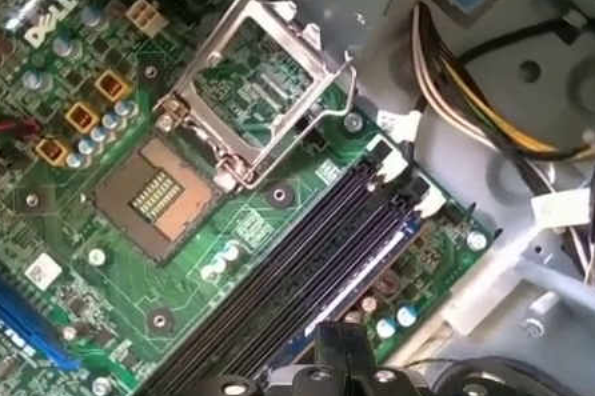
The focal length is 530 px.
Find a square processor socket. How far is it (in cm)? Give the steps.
Position in the image: (152, 196)
Edge pixels: (120, 166), (190, 230)
Size in pixels = √((190 - 120)² + (230 - 166)²) = 95 px
Physical size ≈ 4.0 cm
Depth = focal length · physical size / size in pixels = 530 · 4.0 / 95 = 22.3 cm
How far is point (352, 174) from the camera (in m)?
0.218
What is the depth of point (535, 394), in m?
0.229
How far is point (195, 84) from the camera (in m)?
0.220
